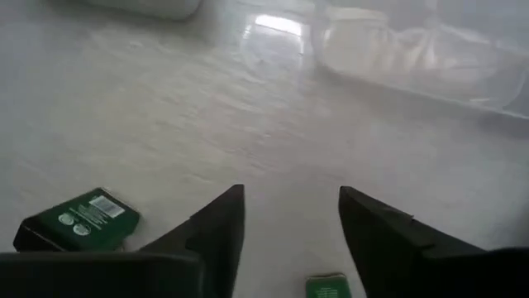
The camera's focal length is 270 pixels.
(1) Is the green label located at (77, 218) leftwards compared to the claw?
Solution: yes
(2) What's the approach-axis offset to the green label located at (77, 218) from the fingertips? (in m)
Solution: That'd be 0.107 m.
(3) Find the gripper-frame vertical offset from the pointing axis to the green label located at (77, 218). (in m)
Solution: The gripper should go 0.087 m down.
